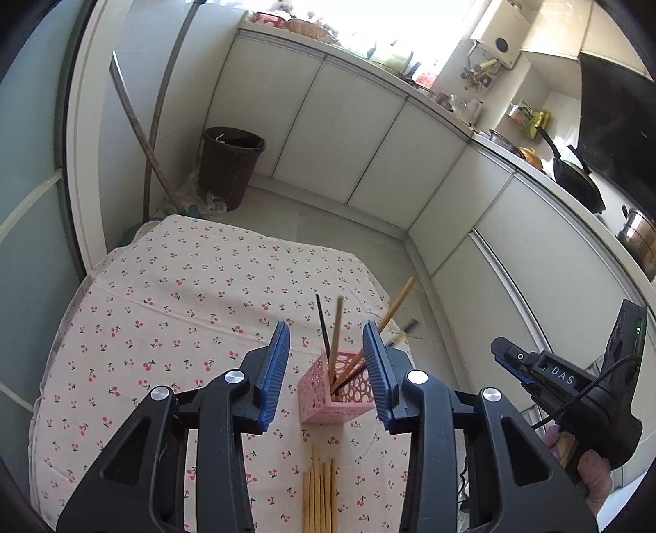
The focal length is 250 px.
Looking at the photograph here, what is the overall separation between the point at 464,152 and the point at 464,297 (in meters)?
0.739

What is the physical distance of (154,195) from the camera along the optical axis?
0.719m

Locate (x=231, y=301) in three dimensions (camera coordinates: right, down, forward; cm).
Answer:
(-15.7, 5.5, 39.0)

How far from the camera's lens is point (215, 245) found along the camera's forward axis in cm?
46.2

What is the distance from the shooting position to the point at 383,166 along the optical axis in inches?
45.00

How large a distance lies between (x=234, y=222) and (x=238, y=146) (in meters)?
0.338

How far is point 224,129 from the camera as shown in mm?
884

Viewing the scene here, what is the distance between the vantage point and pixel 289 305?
438 mm

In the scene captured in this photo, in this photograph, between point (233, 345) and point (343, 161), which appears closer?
point (233, 345)

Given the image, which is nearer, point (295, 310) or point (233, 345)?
point (233, 345)

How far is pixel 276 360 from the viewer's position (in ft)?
0.301

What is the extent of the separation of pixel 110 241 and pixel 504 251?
127.4cm

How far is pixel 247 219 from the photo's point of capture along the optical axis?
1.011 metres

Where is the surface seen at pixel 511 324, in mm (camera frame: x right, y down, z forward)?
(609, 189, 660)

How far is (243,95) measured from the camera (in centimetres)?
86.4

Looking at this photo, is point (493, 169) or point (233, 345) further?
point (493, 169)

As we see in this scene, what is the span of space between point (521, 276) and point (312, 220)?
0.951 metres
